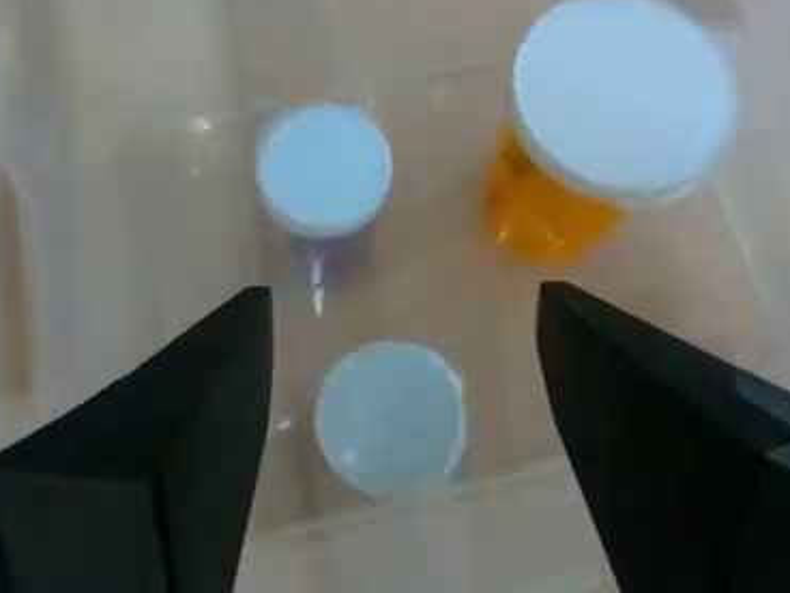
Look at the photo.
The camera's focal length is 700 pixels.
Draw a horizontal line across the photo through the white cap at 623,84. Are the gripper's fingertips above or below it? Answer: below
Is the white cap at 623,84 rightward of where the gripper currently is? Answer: yep
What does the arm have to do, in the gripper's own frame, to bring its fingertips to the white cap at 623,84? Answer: right: 4.1 cm; up: 3.1 cm; forward: 3.8 cm
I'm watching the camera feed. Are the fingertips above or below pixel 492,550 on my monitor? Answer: above
